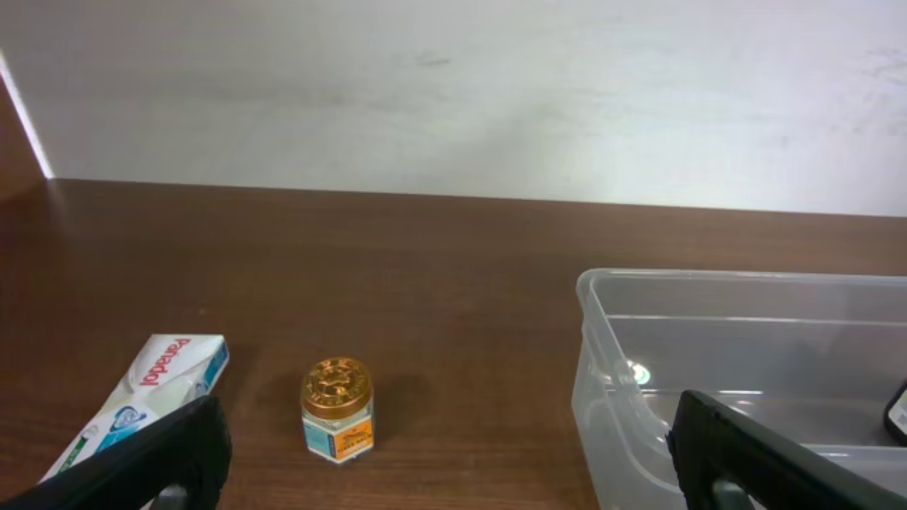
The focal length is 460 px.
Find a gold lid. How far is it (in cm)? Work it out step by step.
Pixel: (337, 380)
Endpoints: (302, 388), (372, 388)
Apparent size = 372 − 302 = 70 px
Real size ≈ 3.9 cm
Depth = focal length × real size / apparent size = 460 × 3.9 / 70 = 25.6 cm
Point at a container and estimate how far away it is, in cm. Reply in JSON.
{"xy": [785, 342], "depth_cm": 30.8}
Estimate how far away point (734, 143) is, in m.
0.590
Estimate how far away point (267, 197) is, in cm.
60.1
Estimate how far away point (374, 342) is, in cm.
36.7
